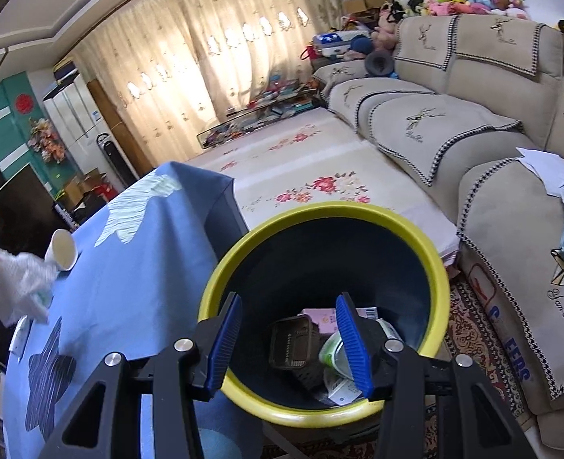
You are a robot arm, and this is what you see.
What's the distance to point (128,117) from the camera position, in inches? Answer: 88.5 in.
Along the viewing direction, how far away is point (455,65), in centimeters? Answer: 87.5 cm.
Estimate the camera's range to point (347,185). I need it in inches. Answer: 43.5 in.
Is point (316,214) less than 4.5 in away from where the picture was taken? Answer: No.
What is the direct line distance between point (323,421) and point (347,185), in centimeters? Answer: 107.4 cm.
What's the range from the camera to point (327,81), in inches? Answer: 64.7 in.
